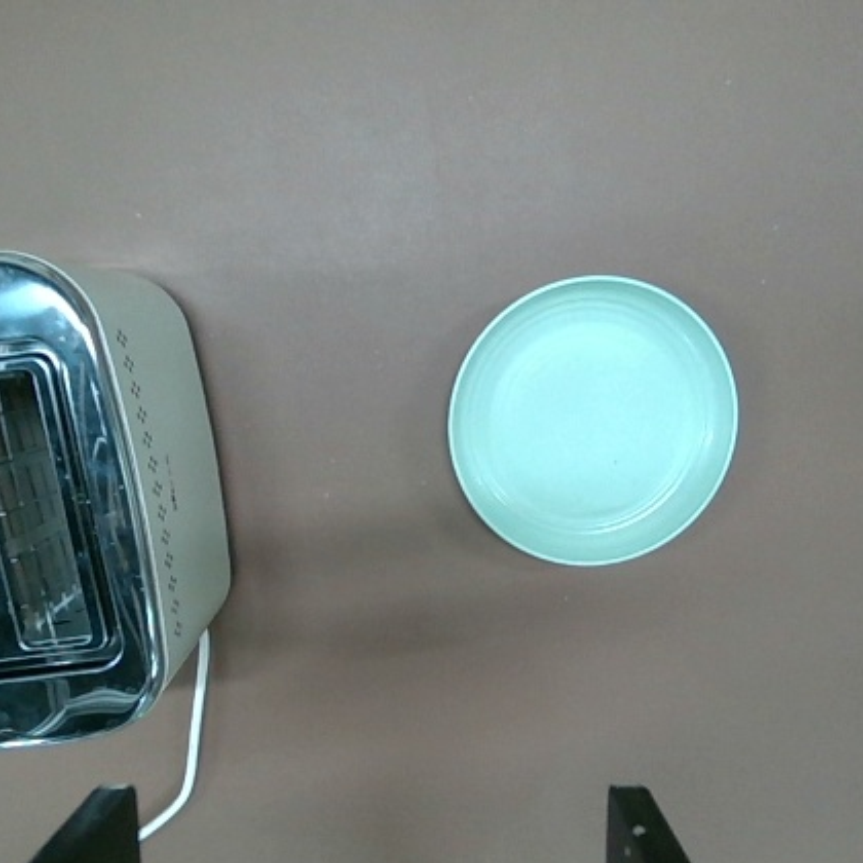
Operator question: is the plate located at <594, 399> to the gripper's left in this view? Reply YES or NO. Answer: NO
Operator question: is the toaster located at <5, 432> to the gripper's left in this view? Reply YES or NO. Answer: YES
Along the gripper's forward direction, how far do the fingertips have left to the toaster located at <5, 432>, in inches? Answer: 9.2 in
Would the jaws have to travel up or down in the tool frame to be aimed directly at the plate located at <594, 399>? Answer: up
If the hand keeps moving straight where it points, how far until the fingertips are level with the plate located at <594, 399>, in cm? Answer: 40.5 cm
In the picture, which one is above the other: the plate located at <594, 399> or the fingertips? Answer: the plate located at <594, 399>
